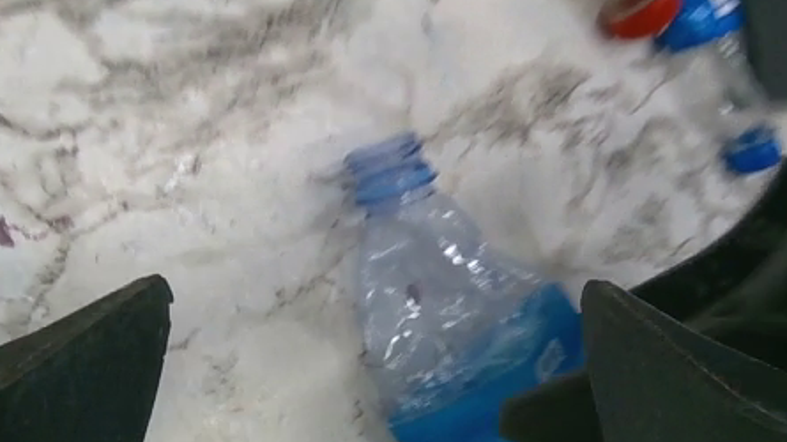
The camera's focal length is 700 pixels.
Query: After turning the picture upside down, would the blue-labelled bottle at (467, 327) end up nearer the top edge than the red cap at (649, 6)?
A: yes
B: no
Result: A
Query: If the red cap at (649, 6) were pushed straight toward the blue-labelled bottle at (467, 327), which way would it move from the camera's view, left or right?
A: left
B: right
Result: A
Query: In the camera's view, should the gripper head right or left to get from the blue-labelled bottle at (467, 327) to the red cap at (649, 6)?
A: right
B: left
Result: A
